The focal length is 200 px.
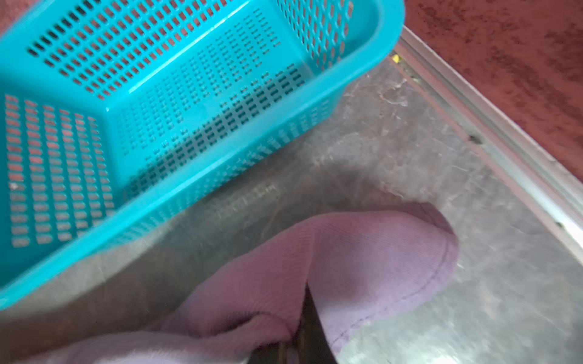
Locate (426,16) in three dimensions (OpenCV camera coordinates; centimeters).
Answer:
(15.2, -16.6, 22.3)

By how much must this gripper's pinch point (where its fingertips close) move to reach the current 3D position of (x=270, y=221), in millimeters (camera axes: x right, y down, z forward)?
(-19, -9, 120)

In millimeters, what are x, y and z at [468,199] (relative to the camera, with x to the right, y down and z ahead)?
(155, 17, 175)

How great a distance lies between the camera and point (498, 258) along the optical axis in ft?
0.533

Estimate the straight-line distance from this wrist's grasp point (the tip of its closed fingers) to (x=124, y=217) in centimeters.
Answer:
11.3

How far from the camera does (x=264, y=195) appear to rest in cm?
22.3

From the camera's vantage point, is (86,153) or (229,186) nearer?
(229,186)

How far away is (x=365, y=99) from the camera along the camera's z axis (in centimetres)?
21.4

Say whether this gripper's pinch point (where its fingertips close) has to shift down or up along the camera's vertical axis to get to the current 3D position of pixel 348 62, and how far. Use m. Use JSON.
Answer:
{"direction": "up", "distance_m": 0.110}

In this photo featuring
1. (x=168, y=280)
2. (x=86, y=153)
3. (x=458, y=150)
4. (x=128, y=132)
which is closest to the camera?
(x=458, y=150)

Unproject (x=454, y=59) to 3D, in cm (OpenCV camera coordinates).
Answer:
(17.6, -11.8, 21.5)

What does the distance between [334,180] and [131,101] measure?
1.021 ft

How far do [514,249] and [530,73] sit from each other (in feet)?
0.437

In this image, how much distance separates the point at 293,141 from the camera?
0.225 meters

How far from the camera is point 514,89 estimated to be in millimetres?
179

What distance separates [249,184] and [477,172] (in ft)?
0.706

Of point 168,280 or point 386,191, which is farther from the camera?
point 168,280

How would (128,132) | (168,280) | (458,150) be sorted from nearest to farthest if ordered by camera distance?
(458,150) → (168,280) → (128,132)

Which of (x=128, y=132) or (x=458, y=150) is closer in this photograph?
(x=458, y=150)

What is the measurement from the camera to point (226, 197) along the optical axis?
0.765 ft

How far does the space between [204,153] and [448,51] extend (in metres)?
0.268

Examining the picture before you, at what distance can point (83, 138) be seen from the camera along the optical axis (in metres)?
0.269

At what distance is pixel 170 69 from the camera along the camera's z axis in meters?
0.294

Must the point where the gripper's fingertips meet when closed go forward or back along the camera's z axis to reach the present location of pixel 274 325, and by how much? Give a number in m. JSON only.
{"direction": "back", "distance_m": 0.028}

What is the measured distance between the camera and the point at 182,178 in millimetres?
124

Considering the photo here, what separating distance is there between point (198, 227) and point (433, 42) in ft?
1.081
